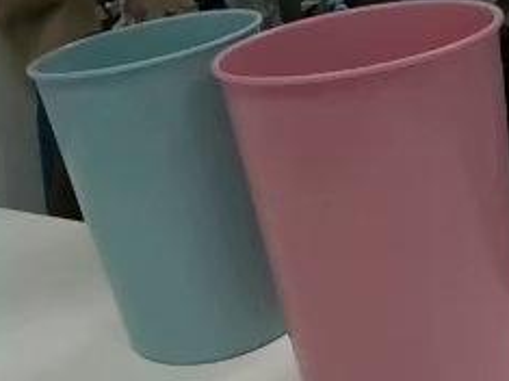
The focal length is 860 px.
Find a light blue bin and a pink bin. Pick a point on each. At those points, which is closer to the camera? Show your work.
Light blue bin: pixel (148, 146), depth ~ 52.9 cm
Pink bin: pixel (380, 178), depth ~ 42.2 cm
Comparison: 42.2 < 52.9
Closer: pink bin
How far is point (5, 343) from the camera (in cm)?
67.9
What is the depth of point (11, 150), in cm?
159.1
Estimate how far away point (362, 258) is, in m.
0.44
